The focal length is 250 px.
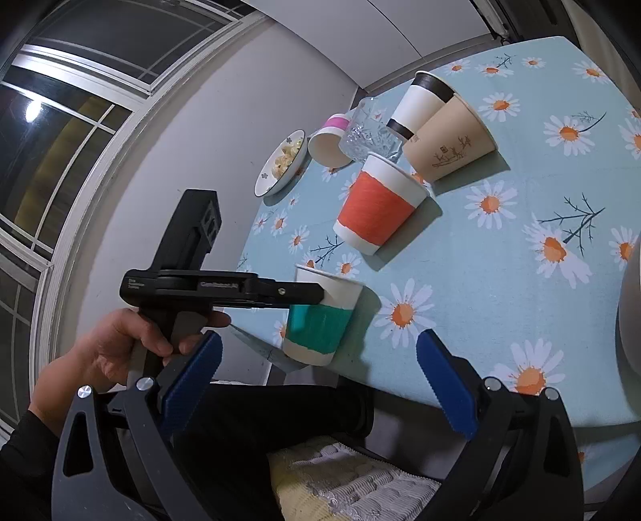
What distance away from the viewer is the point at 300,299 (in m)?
0.198

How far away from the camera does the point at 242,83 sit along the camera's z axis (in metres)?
0.869

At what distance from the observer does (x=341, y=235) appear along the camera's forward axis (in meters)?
0.249

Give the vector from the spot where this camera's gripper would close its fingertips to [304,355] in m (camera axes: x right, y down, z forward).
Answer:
(-0.014, 0.053, 0.105)

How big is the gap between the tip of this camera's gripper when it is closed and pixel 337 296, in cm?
9.3

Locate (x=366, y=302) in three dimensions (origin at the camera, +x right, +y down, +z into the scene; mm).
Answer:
(52, 38, 256)

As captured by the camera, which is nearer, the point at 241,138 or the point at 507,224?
the point at 507,224

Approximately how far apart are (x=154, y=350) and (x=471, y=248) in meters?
0.284

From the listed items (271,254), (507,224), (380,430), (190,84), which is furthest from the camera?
(190,84)

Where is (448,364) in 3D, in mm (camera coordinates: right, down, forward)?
(50, 38, 80)

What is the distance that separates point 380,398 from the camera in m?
0.615

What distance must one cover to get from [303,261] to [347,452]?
1.422ft

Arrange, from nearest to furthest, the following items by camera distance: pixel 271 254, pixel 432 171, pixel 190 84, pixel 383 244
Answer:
pixel 432 171 → pixel 383 244 → pixel 271 254 → pixel 190 84

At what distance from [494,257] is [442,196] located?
0.301 ft

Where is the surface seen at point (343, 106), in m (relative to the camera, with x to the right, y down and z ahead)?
(0.157, -0.983, 1.279)

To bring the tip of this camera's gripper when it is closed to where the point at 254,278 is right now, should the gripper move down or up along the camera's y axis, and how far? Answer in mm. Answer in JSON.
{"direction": "up", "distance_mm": 28}

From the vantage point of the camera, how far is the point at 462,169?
0.215m

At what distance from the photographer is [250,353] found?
35.08 inches

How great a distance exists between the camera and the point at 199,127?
76.5 cm

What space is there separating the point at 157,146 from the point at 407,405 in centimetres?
114.7

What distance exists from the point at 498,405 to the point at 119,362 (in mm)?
266

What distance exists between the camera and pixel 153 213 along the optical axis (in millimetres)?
678

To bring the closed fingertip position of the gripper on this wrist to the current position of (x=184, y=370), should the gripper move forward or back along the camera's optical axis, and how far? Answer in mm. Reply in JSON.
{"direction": "back", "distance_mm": 52}

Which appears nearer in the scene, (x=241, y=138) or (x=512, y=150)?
(x=512, y=150)

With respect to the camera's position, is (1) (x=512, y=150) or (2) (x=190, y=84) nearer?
(1) (x=512, y=150)

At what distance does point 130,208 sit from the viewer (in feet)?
2.040

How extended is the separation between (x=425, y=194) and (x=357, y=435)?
0.657 m
